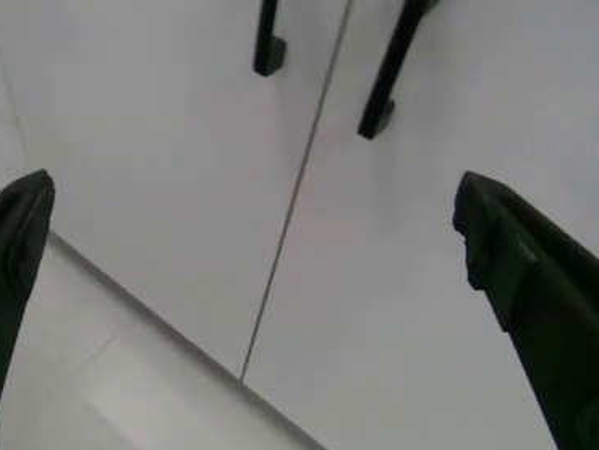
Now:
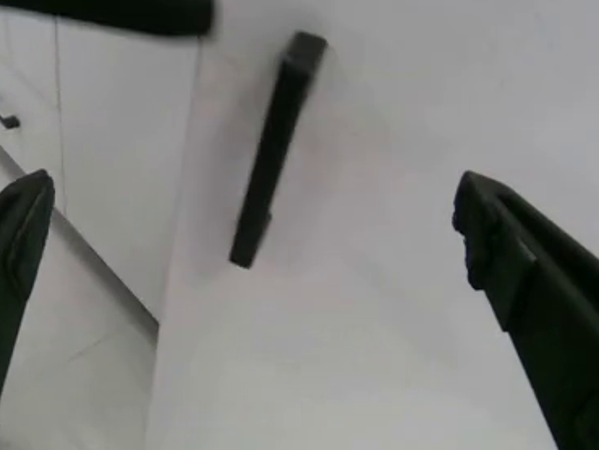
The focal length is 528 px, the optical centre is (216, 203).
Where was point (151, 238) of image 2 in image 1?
[148, 249]
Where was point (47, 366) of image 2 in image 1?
[63, 380]
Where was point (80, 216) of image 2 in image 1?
[64, 226]
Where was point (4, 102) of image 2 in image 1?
out of view
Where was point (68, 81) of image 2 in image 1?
[26, 97]
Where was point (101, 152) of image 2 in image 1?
[77, 168]
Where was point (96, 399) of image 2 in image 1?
[119, 403]
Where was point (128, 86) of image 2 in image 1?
[97, 105]
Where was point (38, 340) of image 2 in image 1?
[47, 356]
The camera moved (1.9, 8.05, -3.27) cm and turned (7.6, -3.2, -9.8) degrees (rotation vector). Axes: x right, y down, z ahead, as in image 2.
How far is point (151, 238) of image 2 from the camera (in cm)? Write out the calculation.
In image 1: (148, 249)
Lens distortion: small
Without the rotation = (148, 249) rotated by (-7.6, 3.2, 9.8) degrees = (164, 310)
Shift in y = 310 − 238 = 72 px
Pixels from centre = 310 − 203 = 107 px
Depth = (focal length × move down − pixels from centre × move ahead) ÷ shift = (528 × 8.05 − 107 × (-3.27)) ÷ 72 = (4250.4 − (-349.89)) ÷ 72 = 4600.29 ÷ 72 = 63.9 cm
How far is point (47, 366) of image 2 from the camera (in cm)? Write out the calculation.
In image 1: (63, 380)
Lens distortion: small
Without the rotation = (63, 380) rotated by (-7.6, 3.2, 9.8) degrees = (53, 430)
Shift in y = 430 − 366 = 64 px
Pixels from centre = 430 − 203 = 227 px
Depth = (focal length × move down − pixels from centre × move ahead) ÷ shift = (528 × 8.05 − 227 × (-3.27)) ÷ 64 = (4250.4 − (-742.29)) ÷ 64 = 4992.69 ÷ 64 = 78.0 cm
